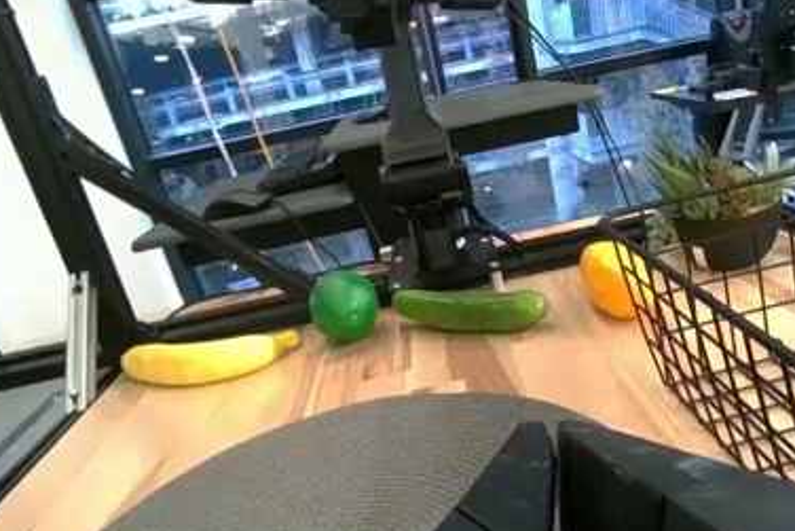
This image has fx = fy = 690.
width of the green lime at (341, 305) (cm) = 7
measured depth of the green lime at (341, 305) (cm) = 65
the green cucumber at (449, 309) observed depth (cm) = 64
